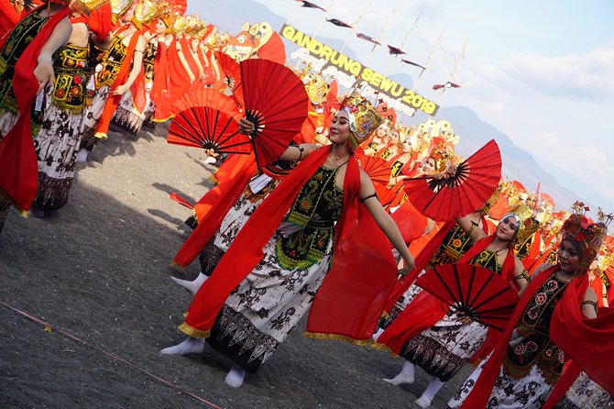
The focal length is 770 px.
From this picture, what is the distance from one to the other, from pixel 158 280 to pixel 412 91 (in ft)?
133

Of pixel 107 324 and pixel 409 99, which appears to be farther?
pixel 409 99

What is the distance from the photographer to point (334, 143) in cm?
481

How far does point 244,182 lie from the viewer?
254 inches

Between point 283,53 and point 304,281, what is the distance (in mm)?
5339

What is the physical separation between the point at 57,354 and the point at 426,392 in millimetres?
3612

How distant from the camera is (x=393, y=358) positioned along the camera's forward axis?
26.0 feet

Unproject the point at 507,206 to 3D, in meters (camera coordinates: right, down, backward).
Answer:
(2.24, 0.03, -8.59)

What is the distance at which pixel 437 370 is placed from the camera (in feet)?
21.1

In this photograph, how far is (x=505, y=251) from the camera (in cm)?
624

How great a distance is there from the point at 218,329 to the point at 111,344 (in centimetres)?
68

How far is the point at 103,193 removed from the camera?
8.07m

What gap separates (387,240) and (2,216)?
2.53 metres

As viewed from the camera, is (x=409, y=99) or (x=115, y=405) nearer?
(x=115, y=405)

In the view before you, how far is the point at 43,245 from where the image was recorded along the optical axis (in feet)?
18.5

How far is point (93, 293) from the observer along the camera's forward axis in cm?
513

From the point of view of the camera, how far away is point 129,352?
446 centimetres

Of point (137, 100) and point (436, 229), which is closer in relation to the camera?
point (436, 229)

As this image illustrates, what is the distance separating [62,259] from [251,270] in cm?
162

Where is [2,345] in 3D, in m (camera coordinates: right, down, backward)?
(-1.50, 0.69, -3.78)

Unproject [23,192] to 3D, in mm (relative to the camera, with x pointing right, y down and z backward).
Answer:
(-1855, -81, -5020)

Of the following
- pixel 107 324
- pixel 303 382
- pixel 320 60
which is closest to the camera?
pixel 107 324

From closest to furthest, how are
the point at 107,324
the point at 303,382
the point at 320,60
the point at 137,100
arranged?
the point at 107,324 → the point at 303,382 → the point at 137,100 → the point at 320,60
